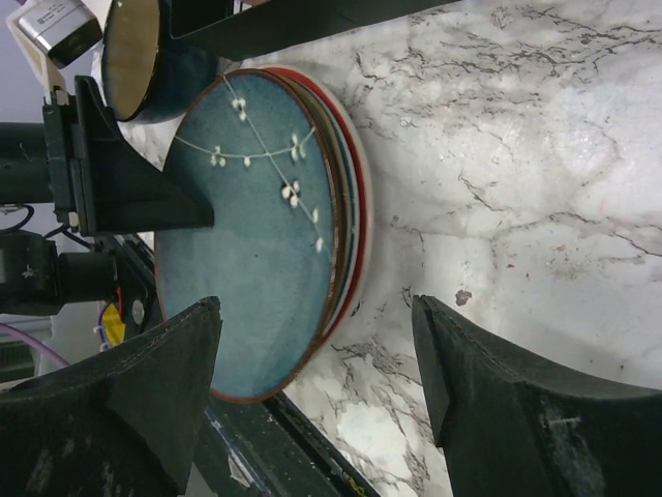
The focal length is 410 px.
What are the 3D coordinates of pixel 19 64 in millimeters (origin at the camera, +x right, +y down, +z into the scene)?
(-461, -273, 586)

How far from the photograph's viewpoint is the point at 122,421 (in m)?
0.08

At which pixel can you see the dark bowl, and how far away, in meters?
(133, 52), 0.344 meters

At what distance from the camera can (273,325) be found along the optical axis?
0.809 ft

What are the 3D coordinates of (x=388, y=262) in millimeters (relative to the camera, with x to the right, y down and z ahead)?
(33, 7, 247)

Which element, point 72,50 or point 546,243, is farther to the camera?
point 72,50

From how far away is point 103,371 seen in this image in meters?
0.08

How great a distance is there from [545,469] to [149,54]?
1.191 ft

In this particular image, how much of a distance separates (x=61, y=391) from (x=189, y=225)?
0.24 meters

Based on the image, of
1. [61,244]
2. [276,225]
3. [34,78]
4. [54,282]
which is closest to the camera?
[276,225]

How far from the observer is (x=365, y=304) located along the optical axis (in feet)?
0.85

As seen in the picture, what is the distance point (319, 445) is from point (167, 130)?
0.35m

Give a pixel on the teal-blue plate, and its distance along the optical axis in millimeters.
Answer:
[254, 238], 262 millimeters

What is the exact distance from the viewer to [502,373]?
0.08m

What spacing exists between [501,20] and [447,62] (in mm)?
32

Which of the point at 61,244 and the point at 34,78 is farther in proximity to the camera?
the point at 34,78

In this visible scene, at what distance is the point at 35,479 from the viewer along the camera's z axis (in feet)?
0.20

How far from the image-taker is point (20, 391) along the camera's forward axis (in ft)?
0.22

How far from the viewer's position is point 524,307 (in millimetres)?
194
